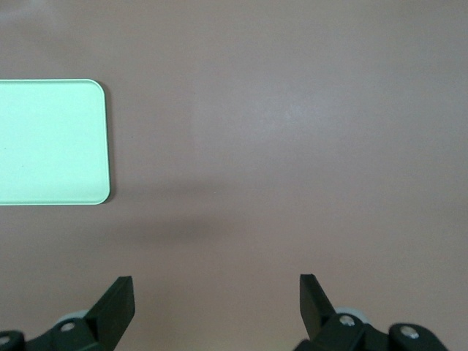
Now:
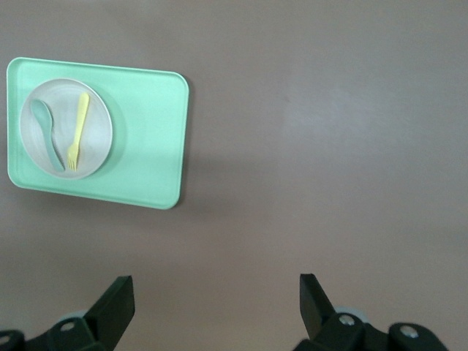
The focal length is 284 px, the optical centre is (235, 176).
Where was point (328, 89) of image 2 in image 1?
[226, 79]
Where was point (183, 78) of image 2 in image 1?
[98, 84]
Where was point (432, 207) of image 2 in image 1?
[327, 167]
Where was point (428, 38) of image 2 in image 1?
[298, 29]
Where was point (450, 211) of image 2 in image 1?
[341, 169]
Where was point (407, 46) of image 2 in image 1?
[283, 37]
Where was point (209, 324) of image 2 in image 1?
[156, 305]
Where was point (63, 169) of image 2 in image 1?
out of view
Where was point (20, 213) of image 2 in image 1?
out of view
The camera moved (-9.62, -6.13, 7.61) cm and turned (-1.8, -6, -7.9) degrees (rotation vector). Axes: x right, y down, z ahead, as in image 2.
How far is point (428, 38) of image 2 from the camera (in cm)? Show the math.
Match in image 1: (298, 29)
Lens distortion: small
With the camera's turn undone = (298, 29) rotated by (1.8, 6, 7.9) degrees = (353, 25)
Disparity in x = 353 − 428 = -75 px
Pixels from centre = 353 − 235 = 118 px
Depth = (focal length × move right − pixels from centre × move ahead) ÷ disparity = (284 × (-9.62) − 118 × 7.61) ÷ (-75) = (-2732.08 − 897.98) ÷ (-75) = -3630.06 ÷ (-75) = 48.4 cm
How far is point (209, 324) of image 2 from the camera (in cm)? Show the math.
Match in image 1: (156, 305)
Lens distortion: small
With the camera's turn undone = (156, 305) rotated by (1.8, 6, 7.9) degrees = (172, 282)
Disparity in y = 282 − 324 = -42 px
Pixels from centre = 282 − 176 = 106 px
Depth = (focal length × move down − pixels from centre × move ahead) ÷ disparity = (284 × (-6.13) − 106 × 7.61) ÷ (-42) = (-1740.92 − 806.66) ÷ (-42) = -2547.58 ÷ (-42) = 60.7 cm
